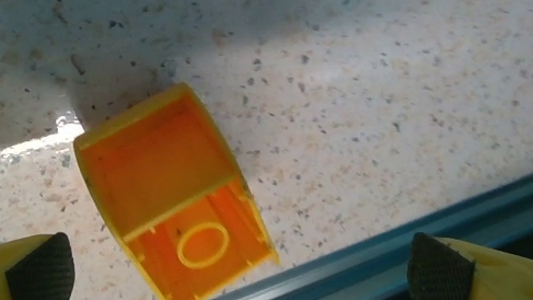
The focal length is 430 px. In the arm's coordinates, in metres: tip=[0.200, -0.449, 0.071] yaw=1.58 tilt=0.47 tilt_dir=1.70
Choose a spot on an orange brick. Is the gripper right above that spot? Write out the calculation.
Orange brick: pixel (175, 195)
Where the gripper would land: (215, 220)
Error right in the image: about -0.010 m
Error up in the image: about 0.012 m
Image right, in the arm's axes = (cos(yaw), sin(yaw)) = (cos(1.58), sin(1.58)) = (-0.009, 1.000)
Image up, in the arm's axes = (-sin(yaw), cos(yaw)) = (-1.000, -0.009)
Move = error right * image right + error up * image up = -0.010 * (-0.009, 1.000) + 0.012 * (-1.000, -0.009) = (-0.012, -0.010) m
Target = tip + move = (0.200, -0.449) + (-0.012, -0.010) = (0.188, -0.459) m
Length of the move = sqrt((-0.012)^2 + (-0.010)^2) = 0.016 m
Lined up (within 0.02 m)? 0.016 < 0.02, so yes
